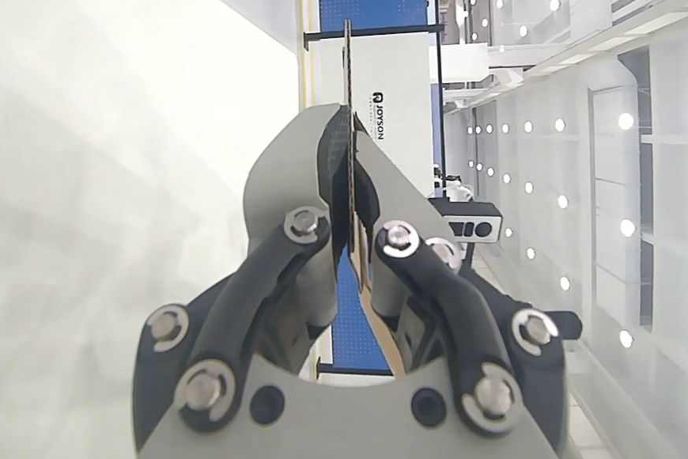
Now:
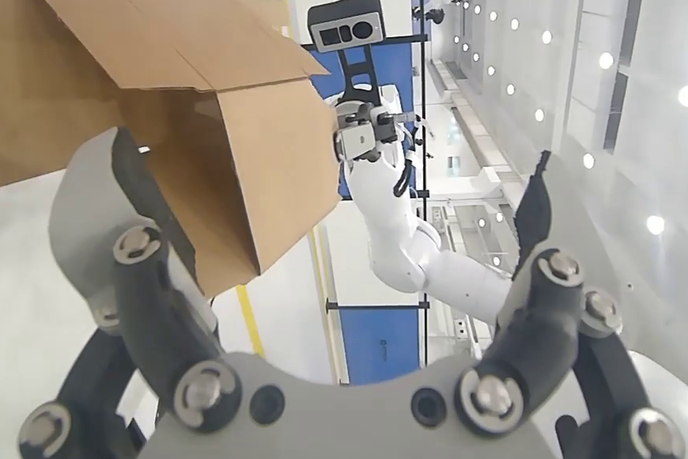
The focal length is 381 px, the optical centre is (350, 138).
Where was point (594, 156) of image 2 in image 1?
[631, 333]
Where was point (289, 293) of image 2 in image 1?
out of view
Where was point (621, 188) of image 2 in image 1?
[667, 371]
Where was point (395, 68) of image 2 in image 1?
hidden
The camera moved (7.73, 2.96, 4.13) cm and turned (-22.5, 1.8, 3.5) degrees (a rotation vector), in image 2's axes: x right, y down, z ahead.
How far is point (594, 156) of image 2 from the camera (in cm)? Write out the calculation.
In image 1: (631, 333)
Lens distortion: too large to triangulate
Depth ≈ 536.2 cm
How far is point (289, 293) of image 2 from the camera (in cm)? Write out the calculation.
In image 1: out of view, so can't triangulate
Depth ≈ 297.8 cm
